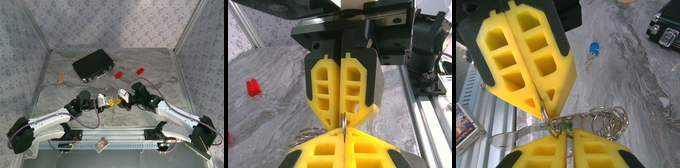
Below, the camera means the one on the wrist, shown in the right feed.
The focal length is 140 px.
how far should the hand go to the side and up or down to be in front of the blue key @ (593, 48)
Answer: 6.5 cm right, 0.4 cm up
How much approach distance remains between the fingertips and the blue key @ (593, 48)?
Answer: 28.7 cm
